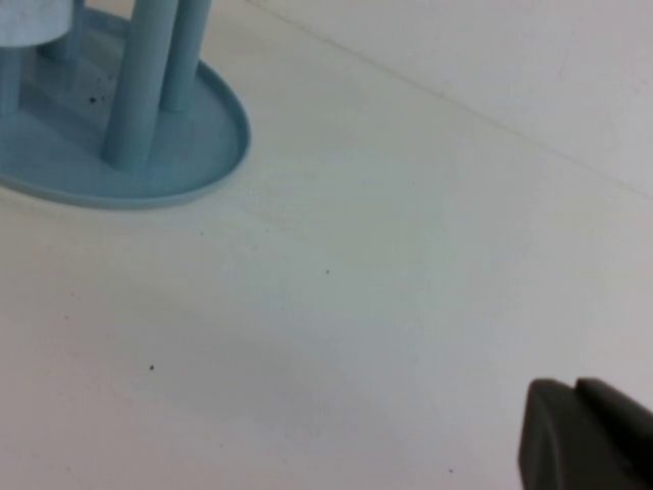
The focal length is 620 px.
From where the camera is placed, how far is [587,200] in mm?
546

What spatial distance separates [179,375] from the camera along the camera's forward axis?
0.872 ft

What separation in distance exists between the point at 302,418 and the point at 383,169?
0.23 meters

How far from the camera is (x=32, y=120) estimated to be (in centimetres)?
33.3

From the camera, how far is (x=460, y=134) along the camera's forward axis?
0.54 metres

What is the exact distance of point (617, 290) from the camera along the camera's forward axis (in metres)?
0.46

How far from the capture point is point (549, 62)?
0.56 meters

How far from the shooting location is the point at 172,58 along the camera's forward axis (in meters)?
0.37

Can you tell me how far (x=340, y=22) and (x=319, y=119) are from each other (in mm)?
154

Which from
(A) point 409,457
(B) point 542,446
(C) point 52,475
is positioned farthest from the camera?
(A) point 409,457

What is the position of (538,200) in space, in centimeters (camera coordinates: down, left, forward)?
(-4.7, -17.5, 51.0)

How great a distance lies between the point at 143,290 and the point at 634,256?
0.40m

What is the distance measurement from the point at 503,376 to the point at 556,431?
0.26 m

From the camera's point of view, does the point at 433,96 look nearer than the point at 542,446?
No

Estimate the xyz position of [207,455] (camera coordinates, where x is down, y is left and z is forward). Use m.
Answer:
(0.078, 0.046, 0.246)

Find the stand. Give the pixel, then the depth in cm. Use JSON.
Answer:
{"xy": [195, 153], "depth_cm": 37.2}

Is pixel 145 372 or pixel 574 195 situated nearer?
pixel 145 372

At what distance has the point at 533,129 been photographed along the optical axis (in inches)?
23.50
